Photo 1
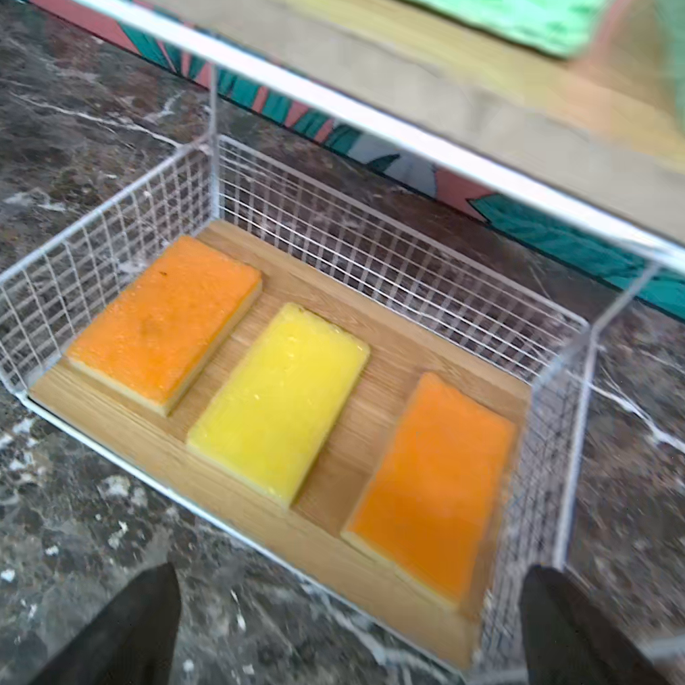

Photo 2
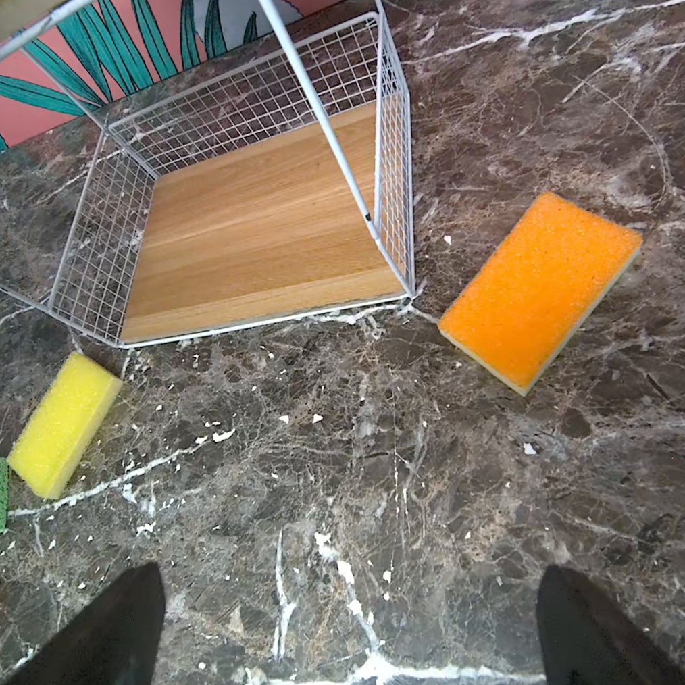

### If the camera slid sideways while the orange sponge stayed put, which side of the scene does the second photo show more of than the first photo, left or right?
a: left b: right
a

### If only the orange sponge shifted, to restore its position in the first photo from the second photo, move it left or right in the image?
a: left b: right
a

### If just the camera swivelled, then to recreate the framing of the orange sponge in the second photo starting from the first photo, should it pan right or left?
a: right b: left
b

